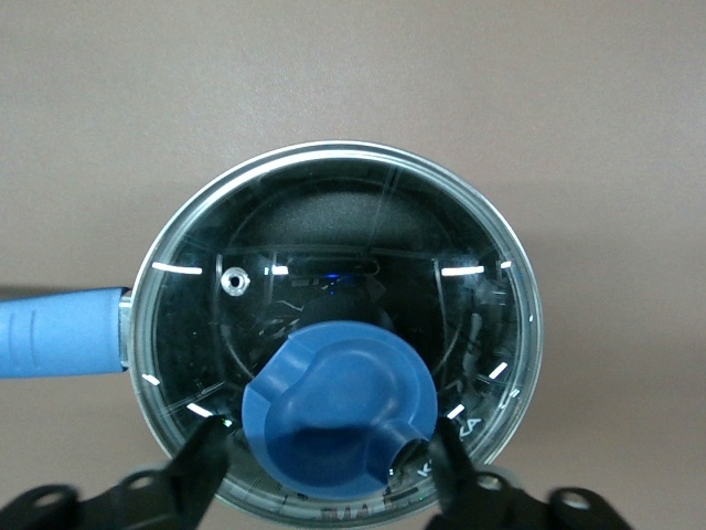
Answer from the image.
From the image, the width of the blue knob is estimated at 2 in.
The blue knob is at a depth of 5 in.
